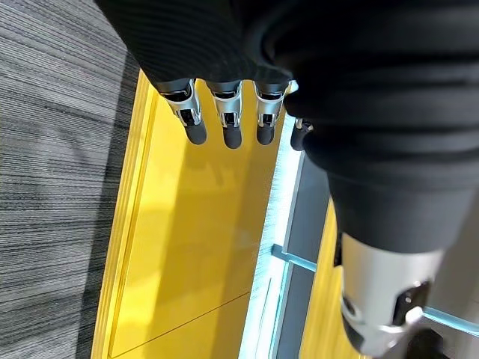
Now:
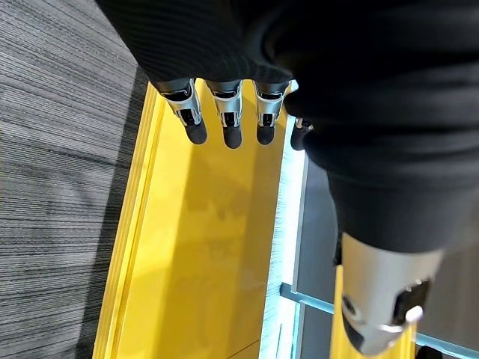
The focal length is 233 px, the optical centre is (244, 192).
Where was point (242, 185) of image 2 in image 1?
[240, 152]
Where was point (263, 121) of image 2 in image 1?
on the gripper
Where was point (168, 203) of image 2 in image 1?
[167, 167]
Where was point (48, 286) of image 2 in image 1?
[54, 239]
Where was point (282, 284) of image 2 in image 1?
[274, 245]
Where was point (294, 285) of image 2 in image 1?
[285, 246]
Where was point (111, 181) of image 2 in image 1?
[109, 141]
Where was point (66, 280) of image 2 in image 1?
[70, 233]
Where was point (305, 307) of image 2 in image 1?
[293, 265]
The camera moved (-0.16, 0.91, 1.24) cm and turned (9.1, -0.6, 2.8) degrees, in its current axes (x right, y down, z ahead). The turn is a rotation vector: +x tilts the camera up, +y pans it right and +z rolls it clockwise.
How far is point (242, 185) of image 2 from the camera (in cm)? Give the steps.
Match in image 1: (240, 152)
Lens distortion: small
Corrected for the turn = (240, 152) rotated by (-9.1, 0.6, -2.8) degrees = (241, 190)
Disparity in y = 190 - 185 = 5 px, too small to triangulate
Estimated depth ≈ 53.3 cm
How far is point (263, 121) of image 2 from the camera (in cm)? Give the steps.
Match in image 1: it moves with the camera, so can't triangulate
Estimated depth ≈ 16.8 cm
